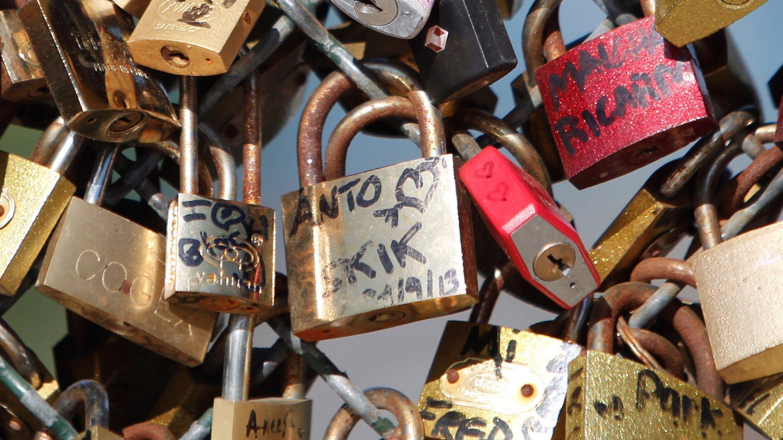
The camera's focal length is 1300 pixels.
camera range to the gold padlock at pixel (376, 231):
14.4 in.
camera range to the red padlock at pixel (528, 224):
13.7 in.
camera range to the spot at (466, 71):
14.7 in.
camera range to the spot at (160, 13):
15.0 in.
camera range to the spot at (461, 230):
14.0 in.
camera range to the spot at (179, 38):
14.6 in.
